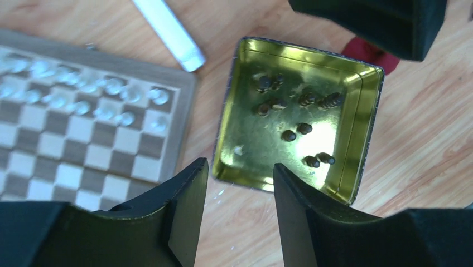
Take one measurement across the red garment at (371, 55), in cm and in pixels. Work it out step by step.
Physical span ≈ 6.6 cm
Endpoints: (347, 44), (395, 67)
Span in the image = sqrt((395 - 347)^2 + (67 - 44)^2) = 53 px
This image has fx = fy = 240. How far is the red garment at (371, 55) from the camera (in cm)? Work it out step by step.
Depth = focal length * physical span / span in the image = 240 * 6.6 / 53 = 29.9 cm
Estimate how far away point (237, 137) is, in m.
0.323
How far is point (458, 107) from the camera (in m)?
0.326
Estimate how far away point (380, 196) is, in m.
0.328
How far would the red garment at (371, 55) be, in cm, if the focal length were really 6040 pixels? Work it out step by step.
Depth = focal length * physical span / span in the image = 6040 * 6.6 / 53 = 752.2 cm
